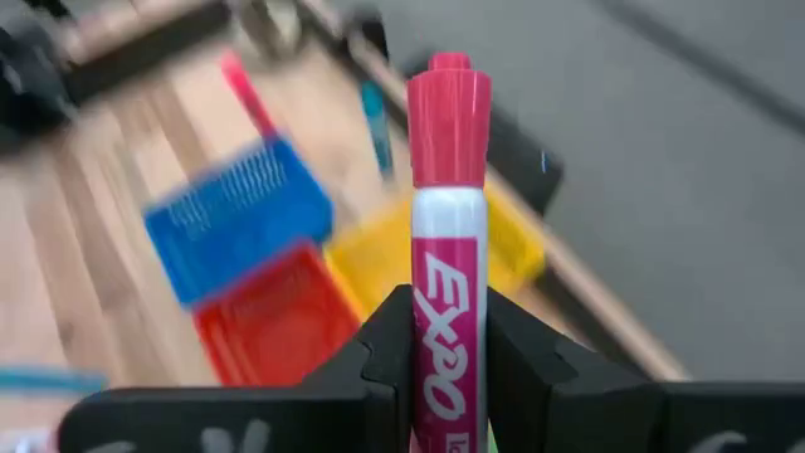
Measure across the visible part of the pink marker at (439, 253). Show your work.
True size ≈ 1.5 cm
Edge pixels: (413, 253), (486, 253)
Size in pixels = 486 - 413 = 73 px
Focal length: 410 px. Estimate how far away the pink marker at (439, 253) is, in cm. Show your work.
Distance = focal length * true size / size in pixels = 410 * 1.5 / 73 = 8.4 cm
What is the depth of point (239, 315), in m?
0.364
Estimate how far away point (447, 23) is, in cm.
175.6
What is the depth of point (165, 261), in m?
0.355
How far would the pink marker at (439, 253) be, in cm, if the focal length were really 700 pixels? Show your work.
Distance = focal length * true size / size in pixels = 700 * 1.5 / 73 = 14.4 cm
